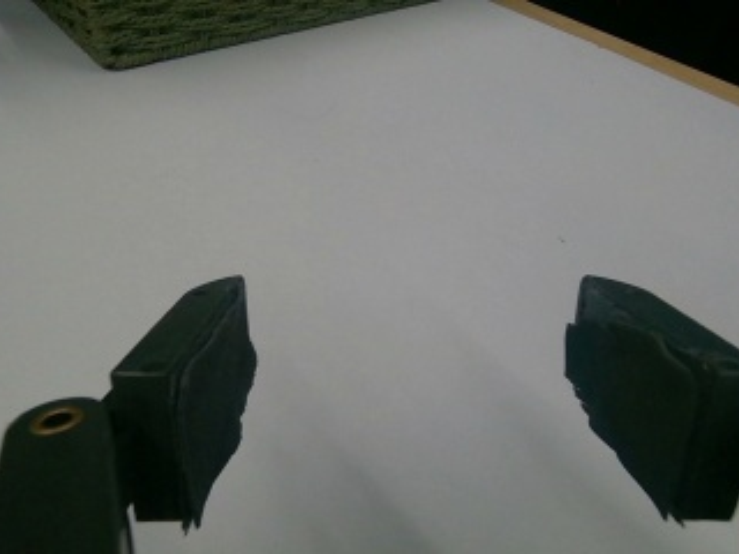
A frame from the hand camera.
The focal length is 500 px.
In this image, is pixel (347, 379) over 4 inches away from the camera? Reply YES or NO.
Answer:
YES.
Could you work out the distance between pixel (391, 139) and pixel (550, 109)? A rough figure will do. Spell it out.
Answer:
Five inches.
Straight-line distance, pixel (178, 195) to pixel (696, 365)? A rough figure will do. Spell it out.
Answer:
Eight inches.
Pixel (269, 352) from pixel (158, 238), distance? A rough figure will do. Spell it out.
Answer:
Three inches.
